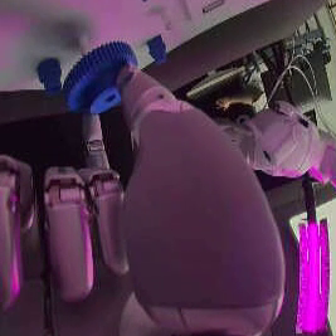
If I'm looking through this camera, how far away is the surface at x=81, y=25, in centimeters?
Maybe 9.9 centimeters.
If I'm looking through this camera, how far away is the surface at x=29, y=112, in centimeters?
Maybe 18.6 centimeters.
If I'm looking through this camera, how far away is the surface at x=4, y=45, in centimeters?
Maybe 6.5 centimeters.
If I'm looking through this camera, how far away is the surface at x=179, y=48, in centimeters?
Maybe 24.5 centimeters.
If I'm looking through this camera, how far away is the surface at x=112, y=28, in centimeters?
Maybe 12.2 centimeters.
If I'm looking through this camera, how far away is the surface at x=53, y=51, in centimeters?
Maybe 10.4 centimeters.
